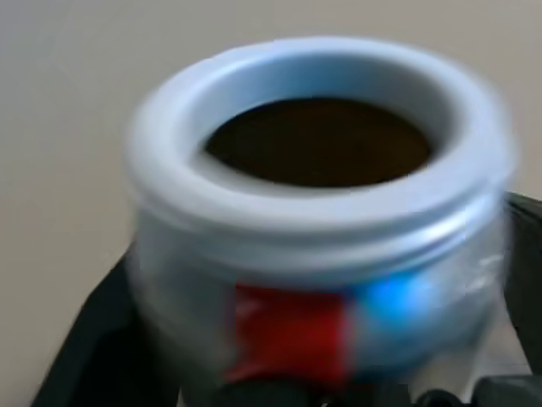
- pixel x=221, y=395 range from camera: 6.4 centimetres
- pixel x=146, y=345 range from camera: 8.6 centimetres
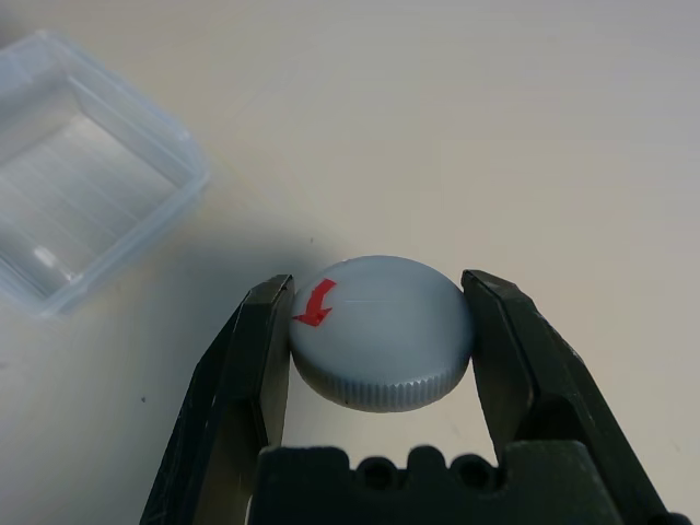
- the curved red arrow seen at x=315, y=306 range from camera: 11.3 centimetres
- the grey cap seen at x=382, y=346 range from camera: 10.4 centimetres
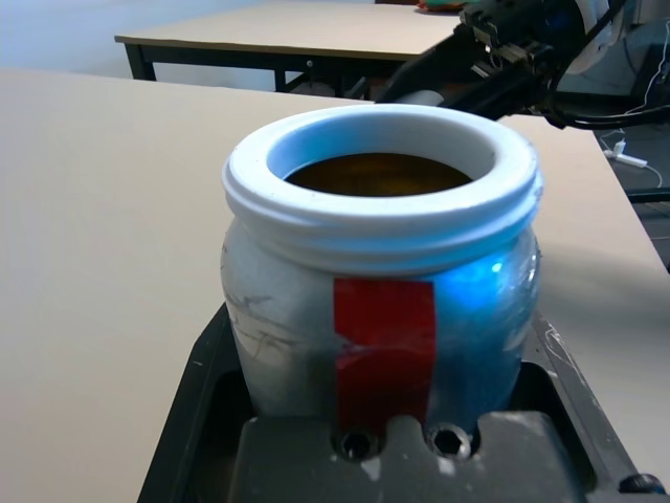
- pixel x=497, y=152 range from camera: 7.2 centimetres
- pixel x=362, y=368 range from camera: 6.2 centimetres
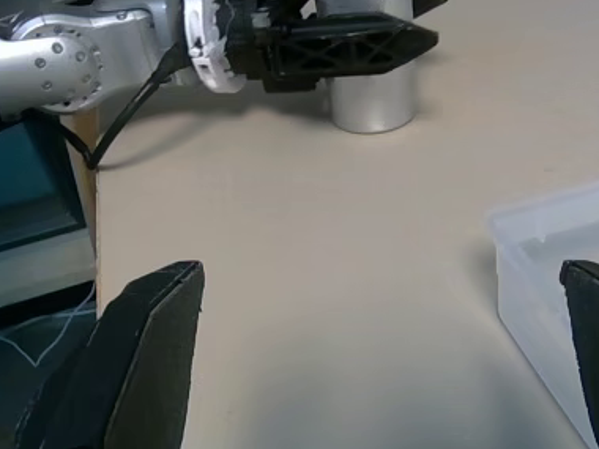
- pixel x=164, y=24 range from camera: 35.3 centimetres
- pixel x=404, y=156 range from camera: 34.7 centimetres
